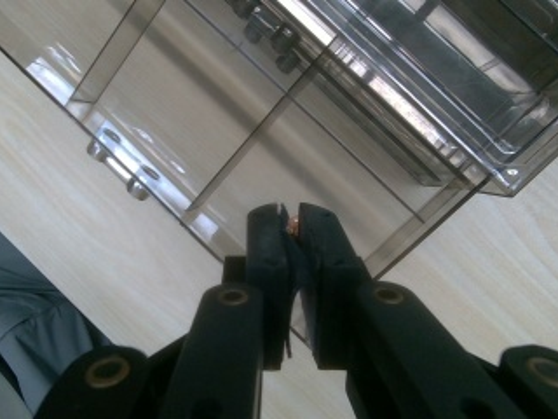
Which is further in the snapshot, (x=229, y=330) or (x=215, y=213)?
(x=215, y=213)

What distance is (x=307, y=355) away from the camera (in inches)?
9.82

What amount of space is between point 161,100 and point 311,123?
0.315 feet

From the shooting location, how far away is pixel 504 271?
23.3 centimetres

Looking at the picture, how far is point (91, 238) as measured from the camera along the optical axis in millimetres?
253

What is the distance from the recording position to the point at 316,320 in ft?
0.259

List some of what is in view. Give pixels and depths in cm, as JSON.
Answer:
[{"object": "box", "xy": [234, 123], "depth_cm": 23.5}]

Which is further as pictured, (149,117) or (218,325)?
(149,117)

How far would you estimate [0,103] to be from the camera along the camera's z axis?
0.810 feet

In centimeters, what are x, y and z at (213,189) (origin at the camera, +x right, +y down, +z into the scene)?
(-4.2, -1.3, 24.1)

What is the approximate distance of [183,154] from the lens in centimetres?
24.0

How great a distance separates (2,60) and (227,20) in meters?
0.157

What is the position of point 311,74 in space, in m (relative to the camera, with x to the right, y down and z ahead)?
(0.019, -0.081, 0.228)

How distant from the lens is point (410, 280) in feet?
0.782

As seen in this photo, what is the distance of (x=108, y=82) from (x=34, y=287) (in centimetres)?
22.5

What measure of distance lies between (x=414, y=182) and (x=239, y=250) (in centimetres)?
11.4

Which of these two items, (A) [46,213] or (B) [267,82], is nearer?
(B) [267,82]

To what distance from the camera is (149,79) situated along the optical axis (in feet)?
0.774
